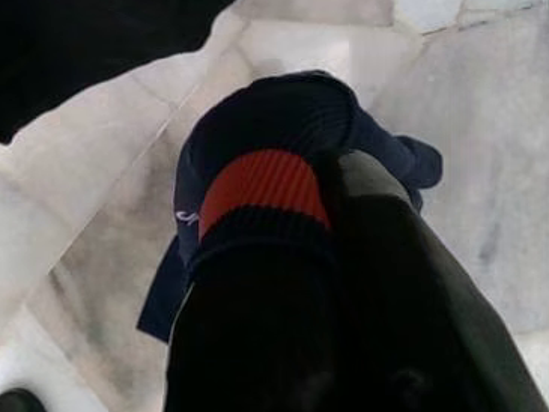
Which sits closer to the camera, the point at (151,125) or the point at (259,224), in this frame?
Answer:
The point at (259,224).
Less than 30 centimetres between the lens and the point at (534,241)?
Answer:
No.
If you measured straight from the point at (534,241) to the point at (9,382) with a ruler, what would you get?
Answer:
Approximately 57.1 centimetres.
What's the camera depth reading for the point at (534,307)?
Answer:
Approximately 63.9 centimetres.
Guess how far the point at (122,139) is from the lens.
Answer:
Approximately 66.1 centimetres.
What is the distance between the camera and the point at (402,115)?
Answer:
Approximately 64.6 centimetres.
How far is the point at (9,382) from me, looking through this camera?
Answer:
Approximately 66.2 centimetres.
